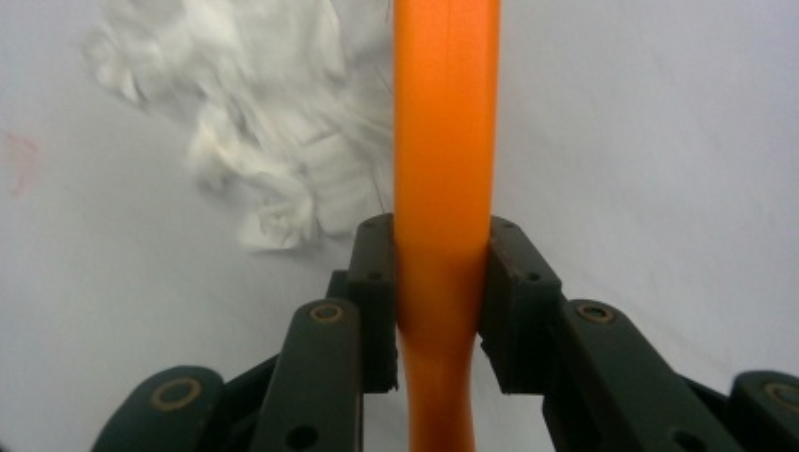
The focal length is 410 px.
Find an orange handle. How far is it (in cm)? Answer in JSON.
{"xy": [447, 29], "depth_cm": 8.1}
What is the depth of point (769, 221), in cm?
15.2
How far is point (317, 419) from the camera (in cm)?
5.0
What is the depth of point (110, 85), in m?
0.174
